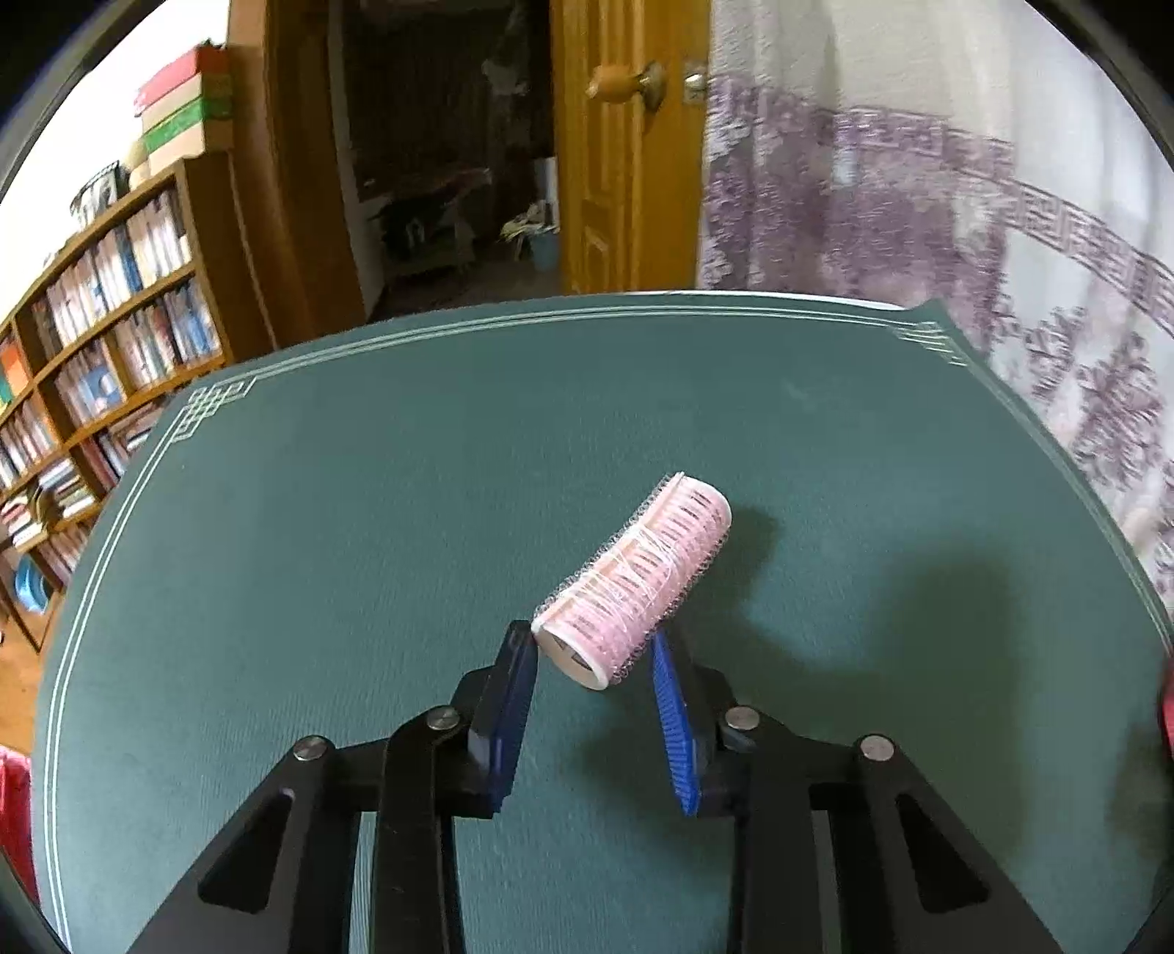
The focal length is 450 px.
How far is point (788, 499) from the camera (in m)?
0.191
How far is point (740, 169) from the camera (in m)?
0.342
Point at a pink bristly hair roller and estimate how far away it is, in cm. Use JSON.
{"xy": [596, 621], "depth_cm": 11.6}
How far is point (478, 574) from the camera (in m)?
0.165
